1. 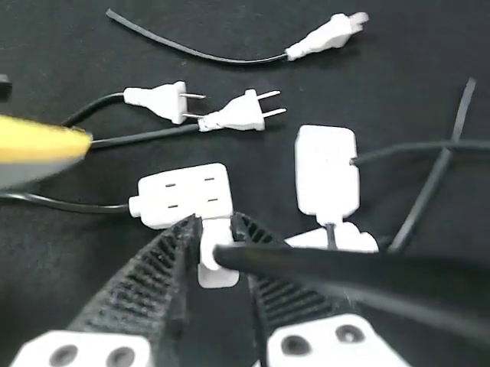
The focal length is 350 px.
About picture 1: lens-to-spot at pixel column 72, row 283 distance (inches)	7.7
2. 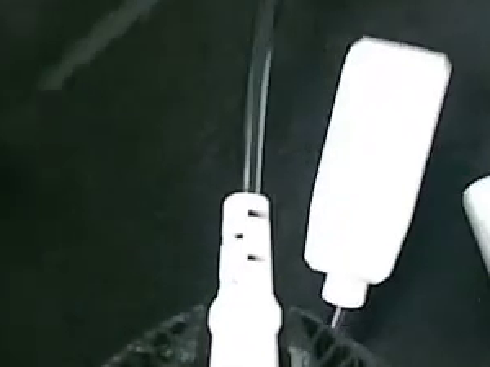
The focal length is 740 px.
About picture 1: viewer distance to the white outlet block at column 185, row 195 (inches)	7.5
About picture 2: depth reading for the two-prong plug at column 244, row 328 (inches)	5.0
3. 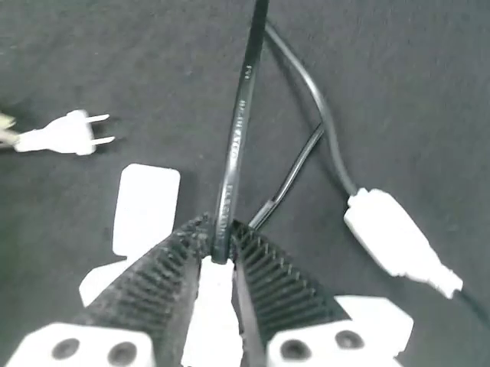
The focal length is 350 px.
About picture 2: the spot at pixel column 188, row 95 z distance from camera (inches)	7.3
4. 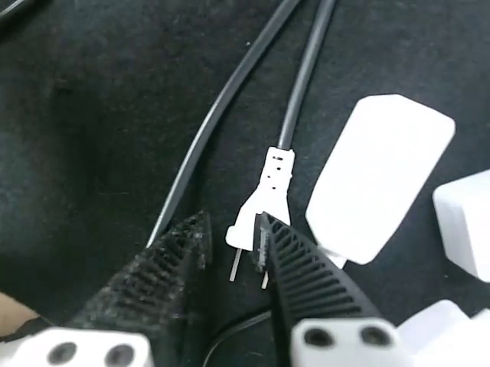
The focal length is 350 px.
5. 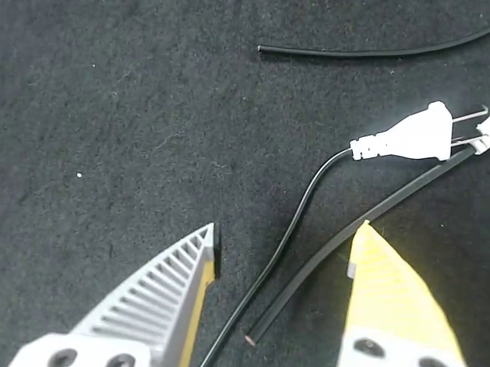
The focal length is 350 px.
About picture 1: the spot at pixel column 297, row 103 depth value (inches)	8.9
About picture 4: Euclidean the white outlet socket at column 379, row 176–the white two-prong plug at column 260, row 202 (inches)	1.7
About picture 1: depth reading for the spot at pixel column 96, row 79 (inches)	9.1
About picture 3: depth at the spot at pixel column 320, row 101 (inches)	8.5
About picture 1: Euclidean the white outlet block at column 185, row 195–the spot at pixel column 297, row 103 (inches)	3.8
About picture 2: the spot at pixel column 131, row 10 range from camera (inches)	7.3
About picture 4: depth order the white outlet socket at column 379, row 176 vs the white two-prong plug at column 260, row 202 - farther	white two-prong plug
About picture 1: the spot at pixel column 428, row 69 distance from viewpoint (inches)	9.2
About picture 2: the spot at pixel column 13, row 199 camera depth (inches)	7.7
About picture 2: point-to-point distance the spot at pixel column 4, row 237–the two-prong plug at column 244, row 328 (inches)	3.7
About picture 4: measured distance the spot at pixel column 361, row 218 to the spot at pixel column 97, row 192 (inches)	3.8
